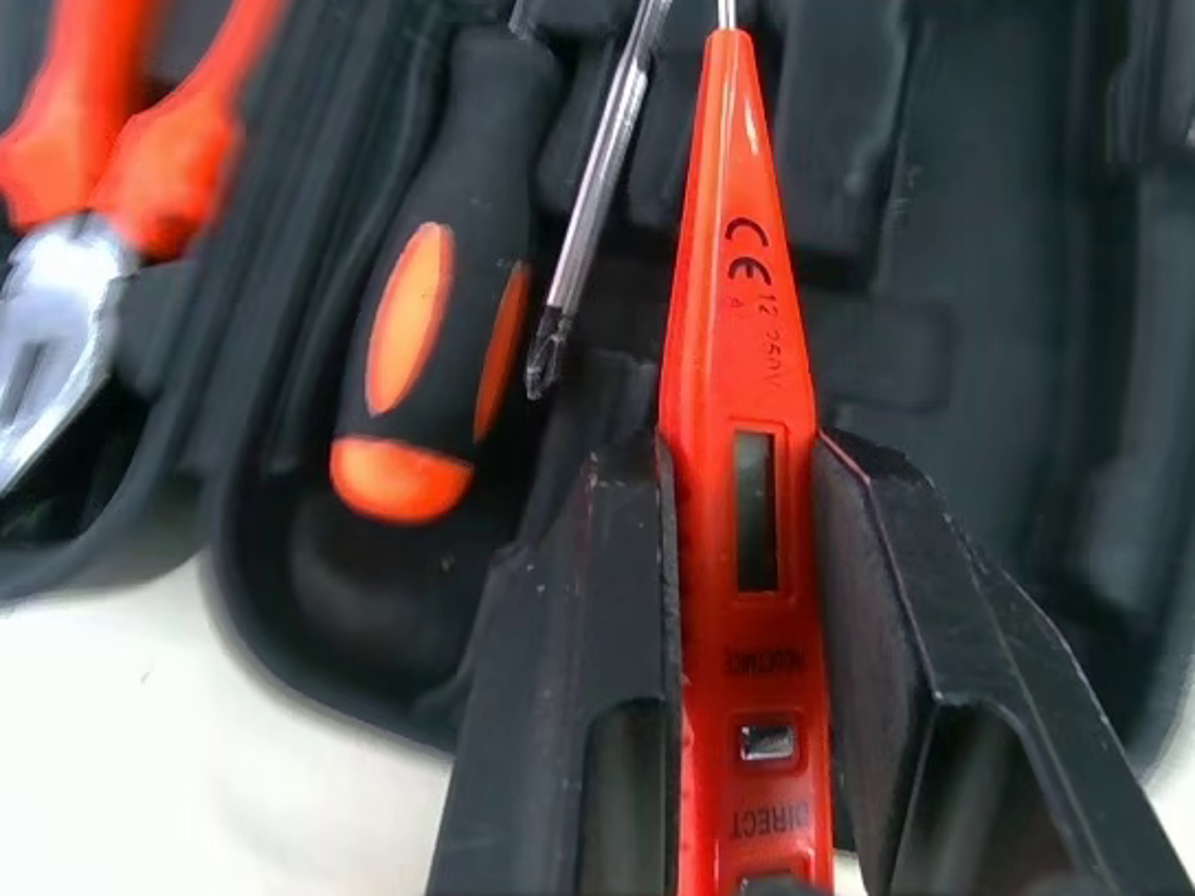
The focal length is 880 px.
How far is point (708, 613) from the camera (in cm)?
8.7
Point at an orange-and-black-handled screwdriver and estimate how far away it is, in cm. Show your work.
Pixel: (739, 424)
Edge pixels: (659, 412), (812, 407)
Apparent size = sqrt((812 - 659)^2 + (412 - 407)^2) = 153 px
Physical size: about 1.7 cm
Distance = focal length * physical size / apparent size = 880 * 1.7 / 153 = 9.8 cm
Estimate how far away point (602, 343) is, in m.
0.145
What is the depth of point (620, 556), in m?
0.070
